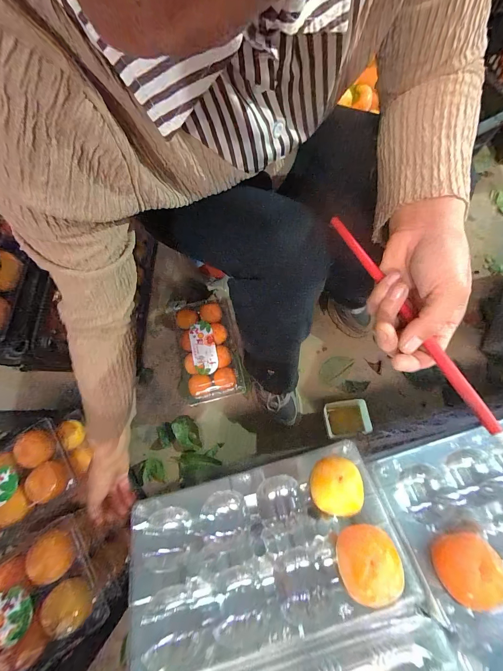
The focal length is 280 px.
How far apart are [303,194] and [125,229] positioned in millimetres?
279

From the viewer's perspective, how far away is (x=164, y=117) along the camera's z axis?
18.3 cm

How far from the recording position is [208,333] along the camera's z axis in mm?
693

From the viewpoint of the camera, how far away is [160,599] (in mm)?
261

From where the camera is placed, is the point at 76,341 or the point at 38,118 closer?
the point at 38,118

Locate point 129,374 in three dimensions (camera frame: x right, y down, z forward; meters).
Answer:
(-0.174, 0.055, 0.395)

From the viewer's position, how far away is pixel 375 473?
0.311 meters

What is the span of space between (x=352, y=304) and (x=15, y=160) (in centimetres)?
65.9

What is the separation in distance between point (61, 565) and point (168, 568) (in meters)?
0.205

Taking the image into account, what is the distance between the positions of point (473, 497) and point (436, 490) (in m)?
0.044

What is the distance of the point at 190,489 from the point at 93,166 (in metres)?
0.326

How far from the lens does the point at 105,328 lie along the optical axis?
0.348m

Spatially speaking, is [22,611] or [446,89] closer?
[446,89]

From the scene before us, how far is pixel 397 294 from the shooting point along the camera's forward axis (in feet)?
0.752

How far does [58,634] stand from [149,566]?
0.205 metres

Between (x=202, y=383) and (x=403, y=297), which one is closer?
(x=403, y=297)

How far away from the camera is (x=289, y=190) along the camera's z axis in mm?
421

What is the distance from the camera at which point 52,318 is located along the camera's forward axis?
0.421 meters

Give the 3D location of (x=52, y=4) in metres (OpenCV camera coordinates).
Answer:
(-0.098, -0.162, 0.136)

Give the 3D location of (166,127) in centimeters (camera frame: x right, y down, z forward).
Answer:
(-5.8, -14.1, 18.8)

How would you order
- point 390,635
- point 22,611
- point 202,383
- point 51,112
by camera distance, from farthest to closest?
point 202,383, point 22,611, point 390,635, point 51,112

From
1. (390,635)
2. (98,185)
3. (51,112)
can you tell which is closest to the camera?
(51,112)

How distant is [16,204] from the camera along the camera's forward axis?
0.634ft
